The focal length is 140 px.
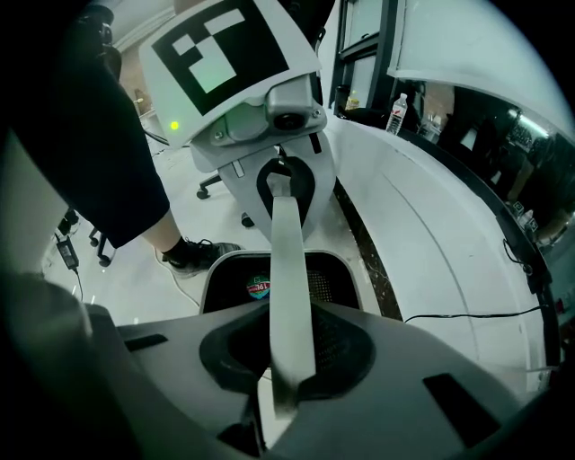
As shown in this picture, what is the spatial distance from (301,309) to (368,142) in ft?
1.91

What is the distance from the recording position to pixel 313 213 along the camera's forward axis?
0.13 meters

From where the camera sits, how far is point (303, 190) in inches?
5.10

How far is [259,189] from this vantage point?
4.25 inches

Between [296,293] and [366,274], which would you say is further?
[366,274]

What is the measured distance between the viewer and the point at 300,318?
0.07 m

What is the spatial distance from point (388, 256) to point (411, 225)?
0.419ft

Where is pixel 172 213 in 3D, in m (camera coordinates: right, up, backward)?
(-0.662, 0.091, -0.630)

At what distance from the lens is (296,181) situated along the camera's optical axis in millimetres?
135

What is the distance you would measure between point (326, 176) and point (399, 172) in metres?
0.35

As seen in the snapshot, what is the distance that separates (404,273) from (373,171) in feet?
1.15

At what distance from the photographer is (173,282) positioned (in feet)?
1.34

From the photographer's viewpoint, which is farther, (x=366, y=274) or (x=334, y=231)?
(x=334, y=231)

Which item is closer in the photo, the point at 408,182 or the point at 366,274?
the point at 408,182

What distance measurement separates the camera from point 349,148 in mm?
560

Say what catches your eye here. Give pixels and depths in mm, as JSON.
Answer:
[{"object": "round coloured sticker", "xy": [260, 286], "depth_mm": 289}]

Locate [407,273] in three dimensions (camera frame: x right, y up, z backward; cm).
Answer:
(31.4, -11.8, -28.4)

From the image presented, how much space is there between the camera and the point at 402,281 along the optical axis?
0.969 ft
